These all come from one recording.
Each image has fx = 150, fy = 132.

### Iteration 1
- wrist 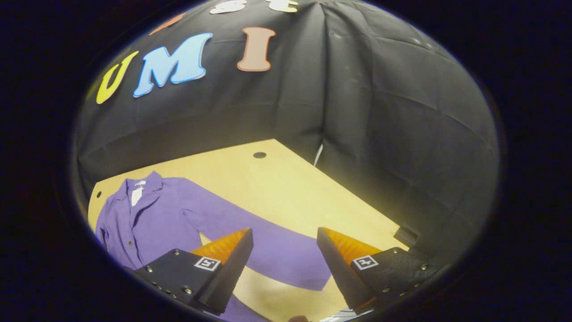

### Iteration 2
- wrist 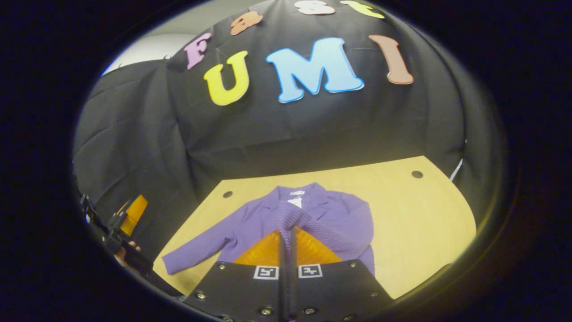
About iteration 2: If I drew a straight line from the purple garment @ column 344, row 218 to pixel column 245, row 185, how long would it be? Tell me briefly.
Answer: Roughly 47.8 cm.
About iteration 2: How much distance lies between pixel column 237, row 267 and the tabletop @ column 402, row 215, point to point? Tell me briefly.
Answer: Around 42.7 cm.
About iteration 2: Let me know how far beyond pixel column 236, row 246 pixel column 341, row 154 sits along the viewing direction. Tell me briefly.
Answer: Something like 25.2 cm.
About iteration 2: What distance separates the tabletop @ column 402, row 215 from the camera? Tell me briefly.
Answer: Somewhere near 28.2 cm.
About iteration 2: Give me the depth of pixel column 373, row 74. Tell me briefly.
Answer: About 36.2 cm from the camera.
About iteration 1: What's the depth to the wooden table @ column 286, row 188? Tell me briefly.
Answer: Looks like 39.6 cm.
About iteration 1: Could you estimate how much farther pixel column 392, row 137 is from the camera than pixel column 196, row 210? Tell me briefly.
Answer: 16.7 cm farther.
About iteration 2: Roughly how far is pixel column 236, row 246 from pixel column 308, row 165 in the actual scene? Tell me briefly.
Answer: Approximately 47.6 cm.
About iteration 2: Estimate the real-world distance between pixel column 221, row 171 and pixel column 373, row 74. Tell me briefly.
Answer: ~98.9 cm
